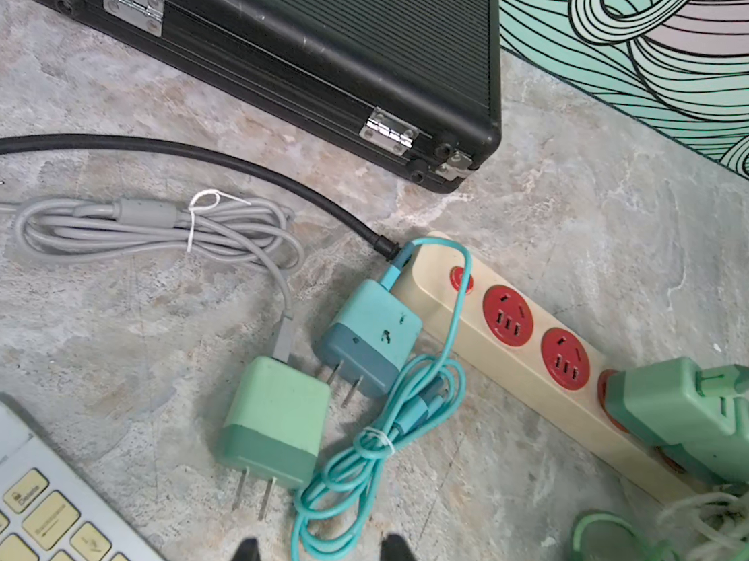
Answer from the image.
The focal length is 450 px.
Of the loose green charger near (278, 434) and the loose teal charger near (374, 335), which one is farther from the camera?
Of the two, the loose teal charger near (374, 335) and the loose green charger near (278, 434), the farther is the loose teal charger.

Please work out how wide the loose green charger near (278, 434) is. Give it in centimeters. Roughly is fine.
Side to side, the width of the loose green charger near (278, 434) is about 4 centimeters.

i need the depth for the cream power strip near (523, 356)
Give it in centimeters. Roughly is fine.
The depth of the cream power strip near (523, 356) is 27 centimeters.

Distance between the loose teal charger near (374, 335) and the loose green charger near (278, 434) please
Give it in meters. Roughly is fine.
As the crow flies, the loose teal charger near (374, 335) to the loose green charger near (278, 434) is 0.07 meters.

